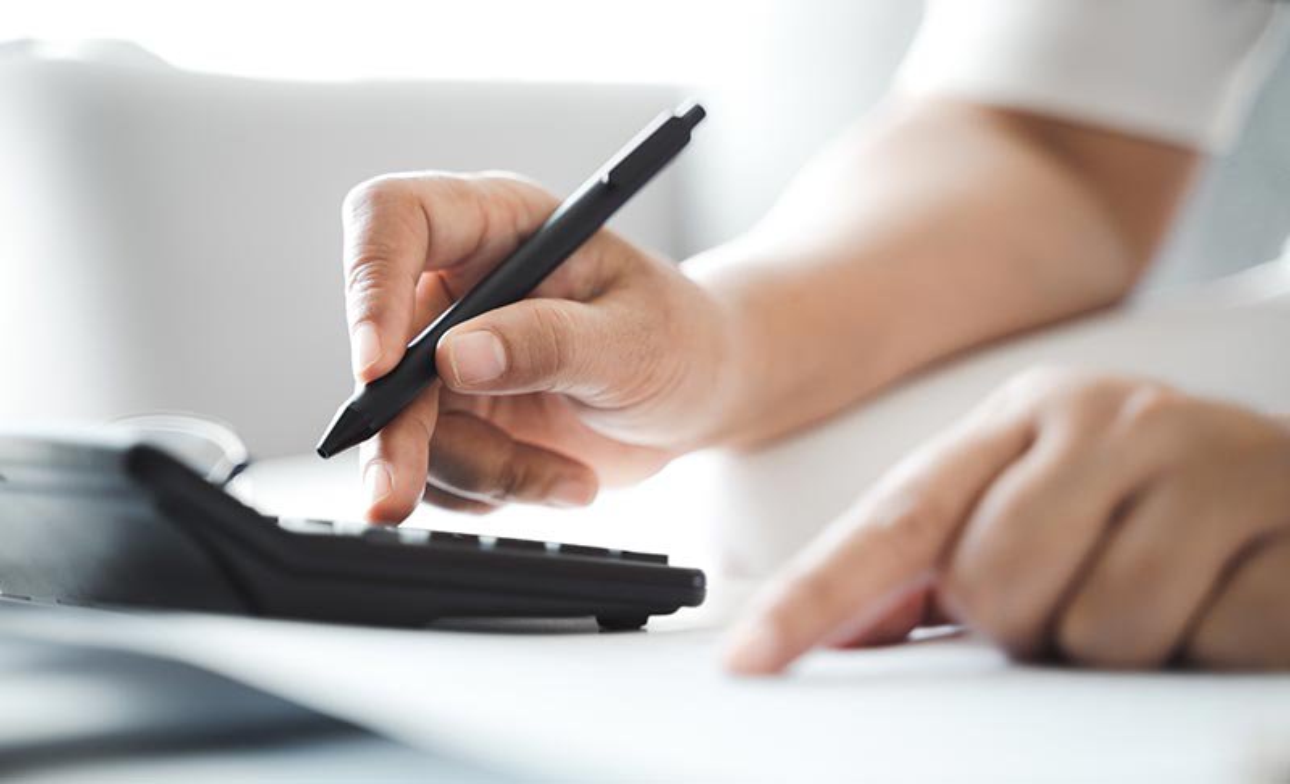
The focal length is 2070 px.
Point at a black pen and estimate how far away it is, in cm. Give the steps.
Position in the image: (515, 275)
Edges: (318, 452), (702, 107)
Apparent size = sqrt((702 - 318)**2 + (452 - 107)**2) = 516 px
Physical size ~ 13.5 cm
Depth = focal length * physical size / apparent size = 2070 * 13.5 / 516 = 54.2 cm
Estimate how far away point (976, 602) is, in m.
0.384
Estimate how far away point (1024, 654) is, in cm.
38.8
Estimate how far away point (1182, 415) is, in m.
0.385
